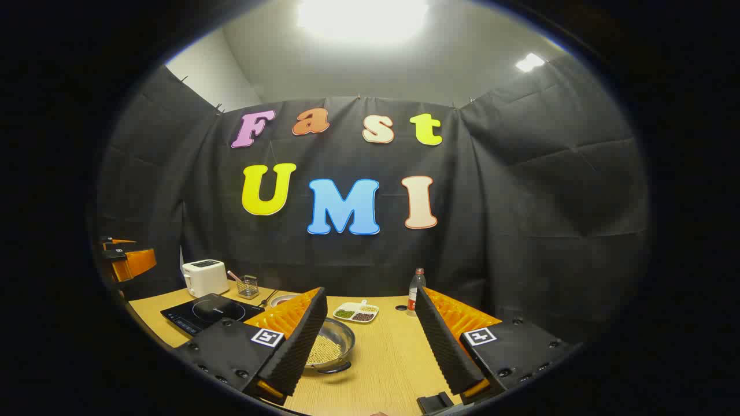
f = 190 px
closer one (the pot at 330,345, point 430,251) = pot at 330,345
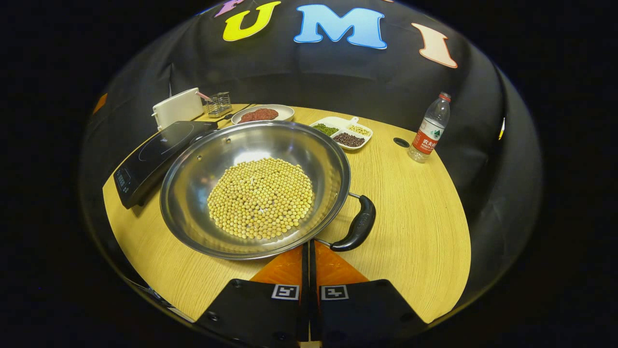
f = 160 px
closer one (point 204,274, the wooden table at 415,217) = point 204,274
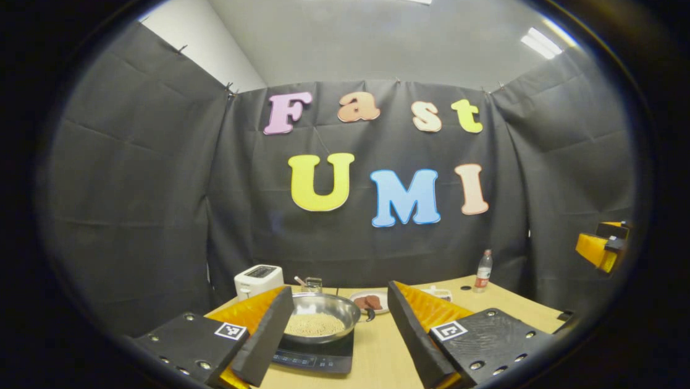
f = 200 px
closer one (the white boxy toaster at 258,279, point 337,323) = point 337,323
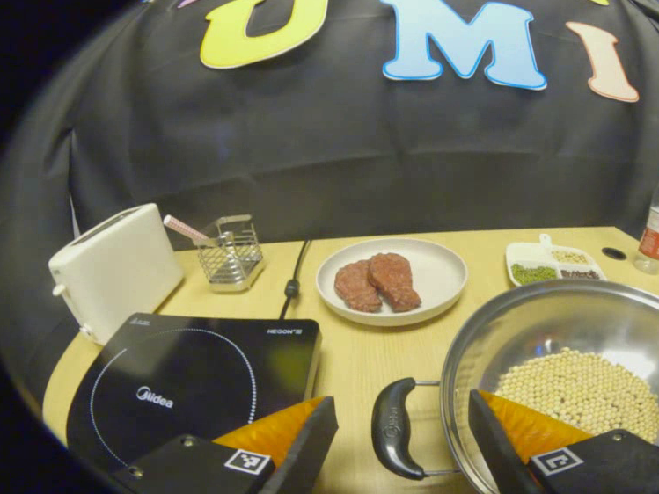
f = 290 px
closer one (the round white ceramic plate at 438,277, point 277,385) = point 277,385
